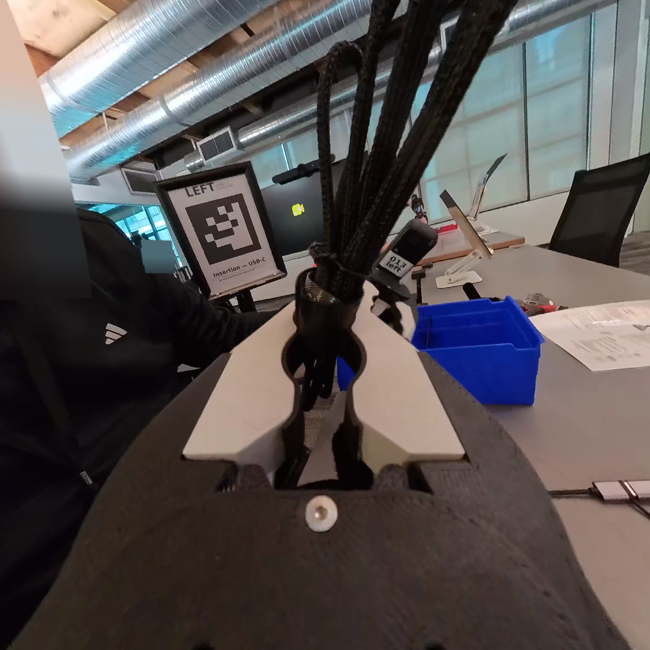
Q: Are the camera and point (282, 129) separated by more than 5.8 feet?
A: yes
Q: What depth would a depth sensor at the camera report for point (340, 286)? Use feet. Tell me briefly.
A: It's about 0.3 feet away.
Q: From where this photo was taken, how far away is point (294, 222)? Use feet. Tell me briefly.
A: Somewhere near 12.7 feet.
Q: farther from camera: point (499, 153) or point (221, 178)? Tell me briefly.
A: Farther: point (499, 153)
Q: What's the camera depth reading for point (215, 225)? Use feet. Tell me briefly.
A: It's roughly 2.4 feet from the lens.
